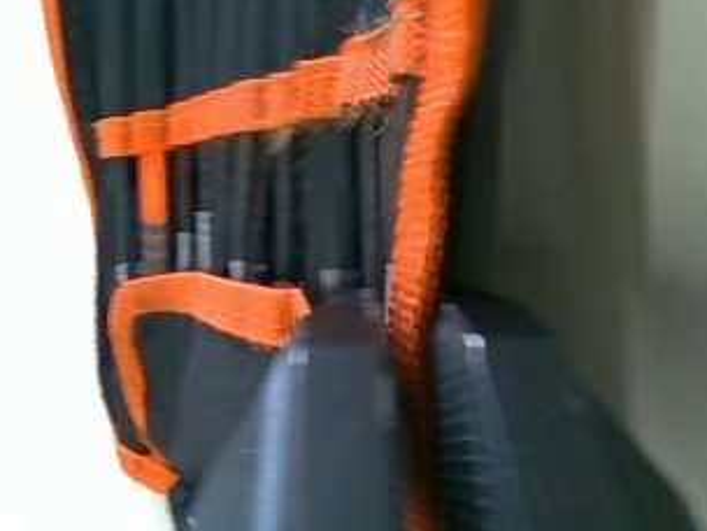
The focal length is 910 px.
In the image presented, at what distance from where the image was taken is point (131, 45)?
0.181 meters

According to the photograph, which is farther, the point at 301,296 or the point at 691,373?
the point at 301,296

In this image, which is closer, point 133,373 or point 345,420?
point 345,420

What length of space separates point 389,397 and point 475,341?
0.010 meters

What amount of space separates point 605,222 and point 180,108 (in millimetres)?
101

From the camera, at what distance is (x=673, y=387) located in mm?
87

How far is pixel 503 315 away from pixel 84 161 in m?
0.146

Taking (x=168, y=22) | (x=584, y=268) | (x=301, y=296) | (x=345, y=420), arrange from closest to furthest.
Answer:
(x=345, y=420) → (x=584, y=268) → (x=301, y=296) → (x=168, y=22)

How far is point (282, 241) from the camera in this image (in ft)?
0.431

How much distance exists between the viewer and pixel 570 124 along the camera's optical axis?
9.3cm

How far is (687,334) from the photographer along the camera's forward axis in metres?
0.086

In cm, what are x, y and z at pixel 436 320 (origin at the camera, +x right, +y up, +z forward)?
(0.8, -0.5, 8.5)

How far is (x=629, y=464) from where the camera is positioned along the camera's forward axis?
6.8cm

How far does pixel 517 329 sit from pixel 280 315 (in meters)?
0.059

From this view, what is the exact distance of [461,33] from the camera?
0.088 m

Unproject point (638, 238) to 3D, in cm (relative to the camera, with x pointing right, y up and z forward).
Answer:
(2.7, 0.3, 8.9)

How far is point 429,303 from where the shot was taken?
8.7cm

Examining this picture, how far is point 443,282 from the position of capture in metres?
0.092

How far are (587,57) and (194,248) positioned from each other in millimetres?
92

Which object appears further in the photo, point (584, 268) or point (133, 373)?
point (133, 373)

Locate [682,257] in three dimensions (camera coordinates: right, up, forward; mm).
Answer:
(30, 1, 86)

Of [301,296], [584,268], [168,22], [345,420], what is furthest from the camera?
[168,22]
